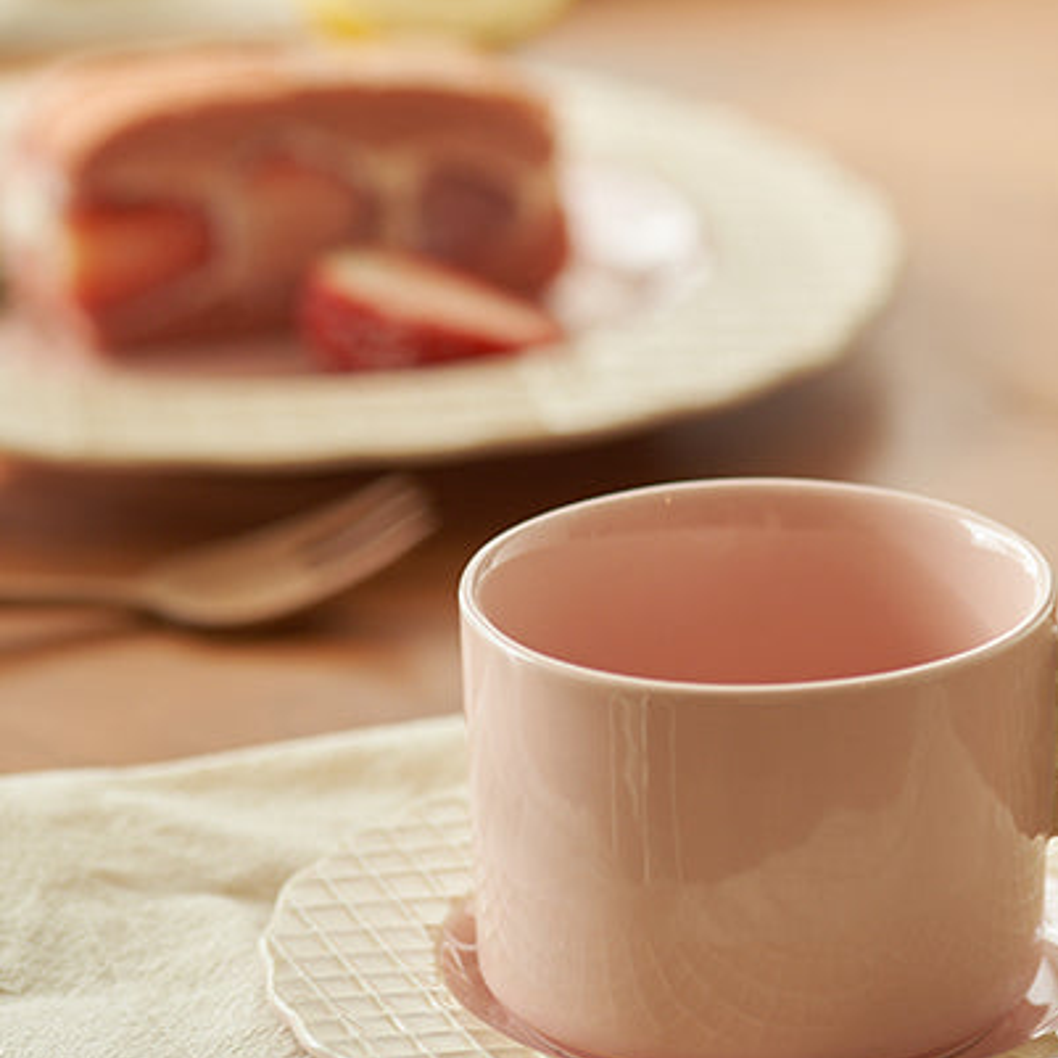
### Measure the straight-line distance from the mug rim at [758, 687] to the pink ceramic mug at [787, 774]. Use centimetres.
Estimated: 1.3cm.

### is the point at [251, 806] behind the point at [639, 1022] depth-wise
yes

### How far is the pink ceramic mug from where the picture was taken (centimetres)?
I'd estimate 49.1cm.

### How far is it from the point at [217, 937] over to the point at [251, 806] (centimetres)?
Best guess: 5.4cm.

